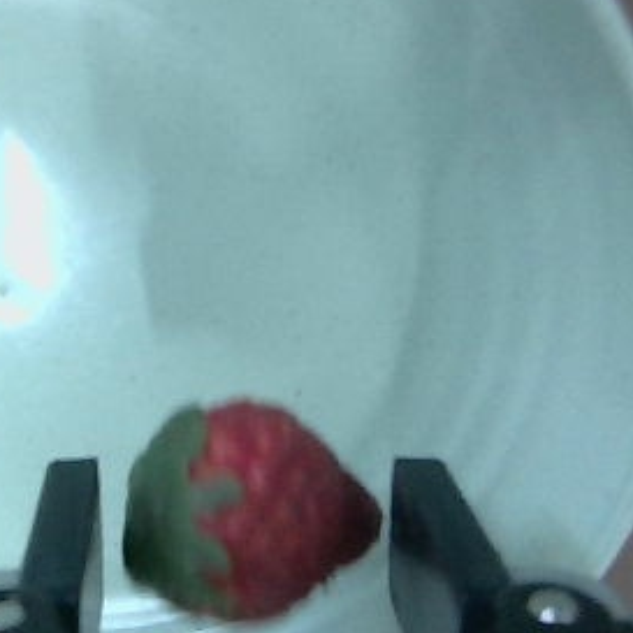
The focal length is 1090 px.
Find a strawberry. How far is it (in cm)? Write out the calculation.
Position in the image: (249, 513)
Opposite edges: (160, 593), (316, 437)
Size in the image = sqrt((316 - 160)^2 + (593 - 437)^2) = 221 px
Physical size ≈ 2.9 cm
Depth = focal length * physical size / size in the image = 1090 * 2.9 / 221 = 14.3 cm
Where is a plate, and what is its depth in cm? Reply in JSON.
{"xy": [42, 79], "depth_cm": 17.1}
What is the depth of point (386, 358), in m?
0.182
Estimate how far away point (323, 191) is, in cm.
17.1
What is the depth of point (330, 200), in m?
0.172
